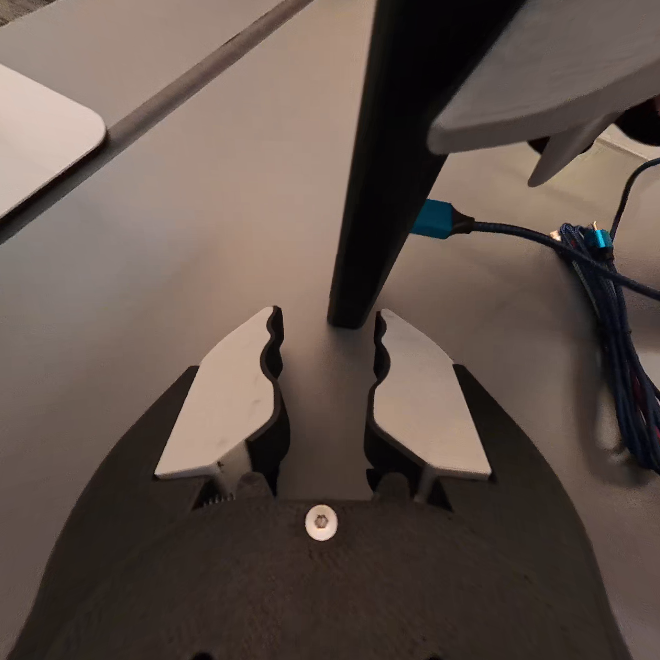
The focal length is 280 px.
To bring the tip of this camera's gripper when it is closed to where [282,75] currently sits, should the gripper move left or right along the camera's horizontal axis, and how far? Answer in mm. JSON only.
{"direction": "left", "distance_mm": 44}

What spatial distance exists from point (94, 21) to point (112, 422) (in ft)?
1.204

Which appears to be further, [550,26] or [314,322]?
[314,322]

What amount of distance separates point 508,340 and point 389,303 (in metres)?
0.083

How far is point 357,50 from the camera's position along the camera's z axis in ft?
0.932

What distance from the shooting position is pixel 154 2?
27.7 centimetres

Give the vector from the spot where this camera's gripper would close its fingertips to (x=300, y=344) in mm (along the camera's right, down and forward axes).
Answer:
(-18, 18, 25)

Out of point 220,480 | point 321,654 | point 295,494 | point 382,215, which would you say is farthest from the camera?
point 295,494

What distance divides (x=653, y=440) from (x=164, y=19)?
1.665 feet

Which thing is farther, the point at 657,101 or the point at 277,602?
the point at 657,101

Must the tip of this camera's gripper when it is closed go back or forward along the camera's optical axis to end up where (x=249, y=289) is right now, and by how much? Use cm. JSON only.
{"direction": "forward", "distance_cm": 3.4}

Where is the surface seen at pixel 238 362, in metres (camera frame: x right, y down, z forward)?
(-0.031, 0.011, 0.093)

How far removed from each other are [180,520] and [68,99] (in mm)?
320

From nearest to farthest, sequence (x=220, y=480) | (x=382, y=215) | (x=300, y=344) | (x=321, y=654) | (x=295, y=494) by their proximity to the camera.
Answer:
(x=321, y=654) < (x=220, y=480) < (x=382, y=215) < (x=295, y=494) < (x=300, y=344)

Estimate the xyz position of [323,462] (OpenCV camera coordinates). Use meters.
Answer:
(-0.004, 0.071, 0.148)

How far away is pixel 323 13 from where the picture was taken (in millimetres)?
302

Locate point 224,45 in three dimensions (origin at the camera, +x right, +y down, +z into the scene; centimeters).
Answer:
(-10.0, -27.2, 26.5)

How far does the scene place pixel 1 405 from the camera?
14.1 centimetres

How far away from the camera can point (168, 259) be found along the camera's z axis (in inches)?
7.08

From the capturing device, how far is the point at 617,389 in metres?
0.168

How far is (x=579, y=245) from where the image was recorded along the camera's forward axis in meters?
0.201

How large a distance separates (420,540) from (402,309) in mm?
150

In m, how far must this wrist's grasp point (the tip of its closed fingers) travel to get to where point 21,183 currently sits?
0.226

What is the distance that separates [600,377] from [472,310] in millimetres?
92

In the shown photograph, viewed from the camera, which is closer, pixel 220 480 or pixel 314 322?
pixel 220 480

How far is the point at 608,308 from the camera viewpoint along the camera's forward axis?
185 millimetres

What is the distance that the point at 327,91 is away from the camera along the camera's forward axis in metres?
0.257
